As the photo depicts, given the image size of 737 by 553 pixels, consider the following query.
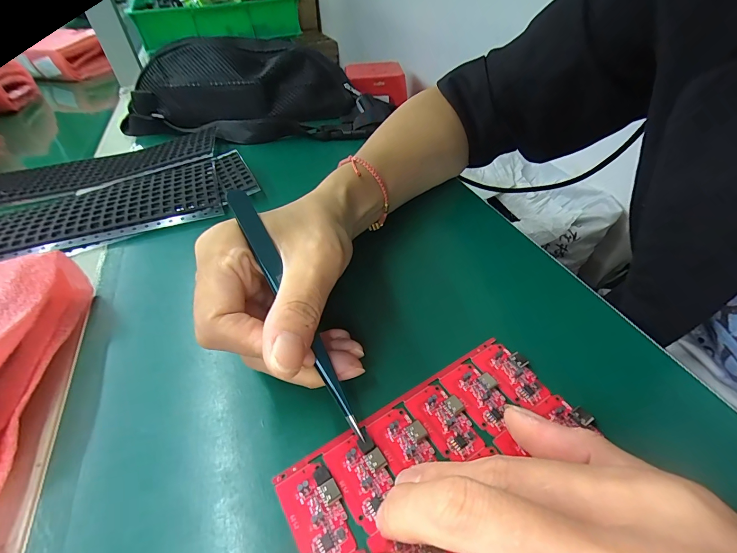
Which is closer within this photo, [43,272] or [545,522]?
[545,522]

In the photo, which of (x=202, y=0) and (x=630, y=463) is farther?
(x=202, y=0)

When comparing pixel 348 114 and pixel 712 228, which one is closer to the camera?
pixel 712 228

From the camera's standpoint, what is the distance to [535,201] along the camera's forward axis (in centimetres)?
85.1

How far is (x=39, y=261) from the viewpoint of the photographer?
20.4cm

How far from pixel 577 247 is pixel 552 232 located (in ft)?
0.248

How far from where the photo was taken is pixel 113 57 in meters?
0.550

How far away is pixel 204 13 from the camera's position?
27.59 inches

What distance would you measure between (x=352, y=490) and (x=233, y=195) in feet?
0.461

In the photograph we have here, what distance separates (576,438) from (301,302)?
4.65 inches

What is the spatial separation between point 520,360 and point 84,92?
894 mm

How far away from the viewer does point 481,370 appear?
0.185 metres

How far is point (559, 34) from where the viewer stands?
0.792ft

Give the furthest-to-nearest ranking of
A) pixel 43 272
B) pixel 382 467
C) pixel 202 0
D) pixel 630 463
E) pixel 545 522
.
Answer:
pixel 202 0
pixel 43 272
pixel 382 467
pixel 630 463
pixel 545 522

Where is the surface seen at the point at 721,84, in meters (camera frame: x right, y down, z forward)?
(0.156, -0.085, 0.157)

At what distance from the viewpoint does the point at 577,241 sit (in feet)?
2.318

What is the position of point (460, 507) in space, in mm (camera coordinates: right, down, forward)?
(24, 61, 93)

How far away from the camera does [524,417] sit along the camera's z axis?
0.473 ft

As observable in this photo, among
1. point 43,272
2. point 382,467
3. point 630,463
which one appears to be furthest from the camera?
point 43,272

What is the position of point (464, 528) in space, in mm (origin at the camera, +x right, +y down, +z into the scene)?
(24, 64, 90)

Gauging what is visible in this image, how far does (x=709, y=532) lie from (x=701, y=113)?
0.174 metres

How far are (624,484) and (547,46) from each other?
0.896 feet

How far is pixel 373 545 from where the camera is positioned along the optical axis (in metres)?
0.132
